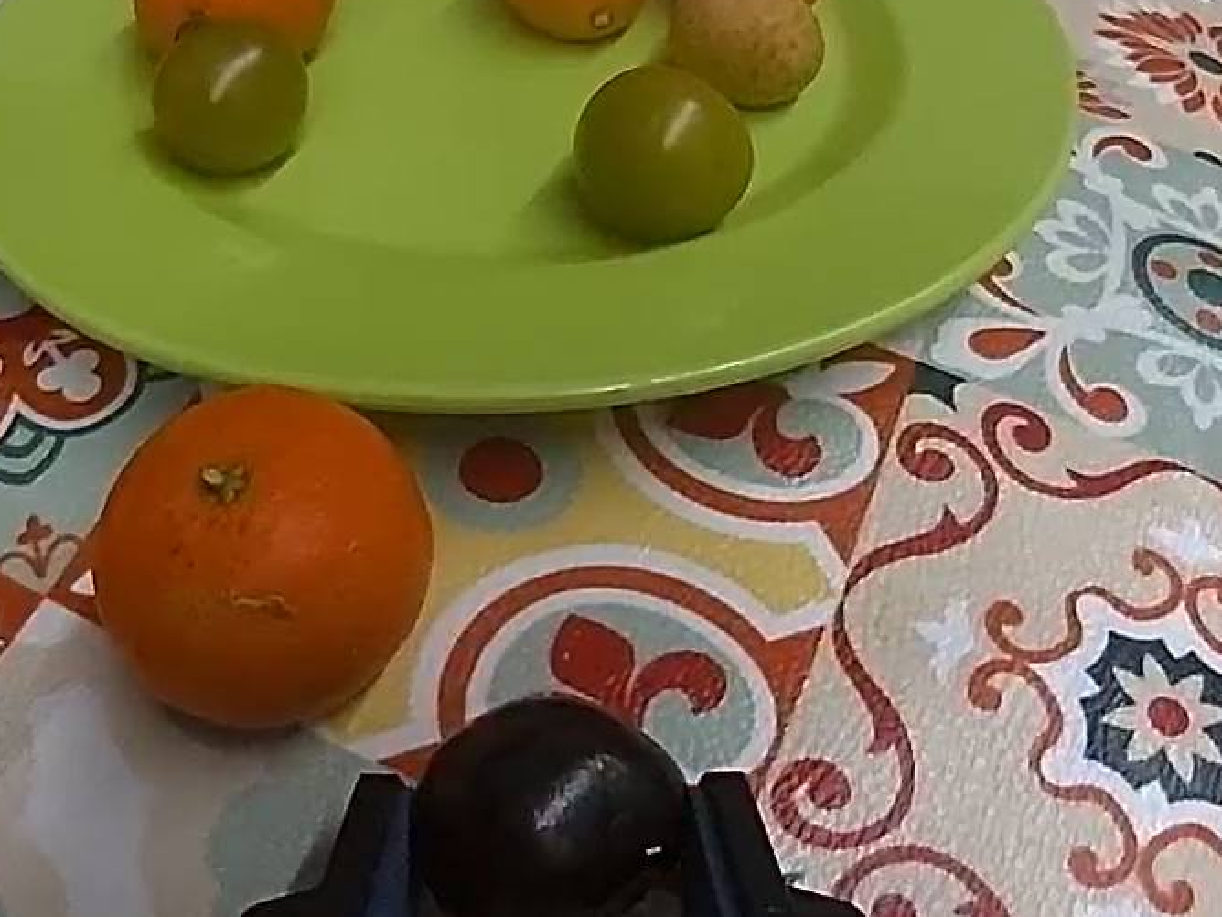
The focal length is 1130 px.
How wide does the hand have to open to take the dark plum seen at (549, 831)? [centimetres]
about 2.8 cm
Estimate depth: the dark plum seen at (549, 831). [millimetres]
about 106 mm
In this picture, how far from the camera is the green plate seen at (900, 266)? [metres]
about 0.154 m
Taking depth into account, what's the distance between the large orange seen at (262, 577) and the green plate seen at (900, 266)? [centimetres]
about 9.8 cm
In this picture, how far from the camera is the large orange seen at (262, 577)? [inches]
about 4.6 in
